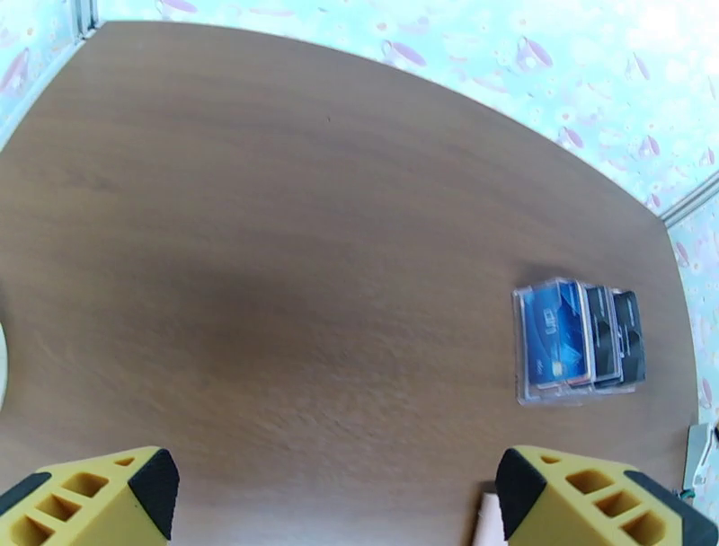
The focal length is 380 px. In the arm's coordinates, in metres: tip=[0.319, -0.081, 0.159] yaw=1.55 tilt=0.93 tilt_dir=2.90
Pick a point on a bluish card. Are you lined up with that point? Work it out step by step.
Bluish card: at (555, 339)
Spot straight below the gripper: (278, 450)
Offset right in the picture ≈ 0.222 m
Offset up in the picture ≈ 0.079 m
Picture right, in the arm's axes = (cos(yaw), sin(yaw)) = (cos(1.55), sin(1.55)) = (0.021, 1.000)
Picture up, in the arm's axes = (-sin(yaw), cos(yaw)) = (-1.000, 0.021)
Move = offset right × picture right + offset up × picture up = 0.222 × (0.021, 1.000) + 0.079 × (-1.000, 0.021) = (-0.074, 0.224) m
New position = tip + move = (0.319, -0.081) + (-0.074, 0.224) = (0.245, 0.143) m
Length of the move = √((-0.074)² + 0.224²) = 0.236 m
Lined up (within 0.02 m)? 0.236 ≥ 0.02, so no
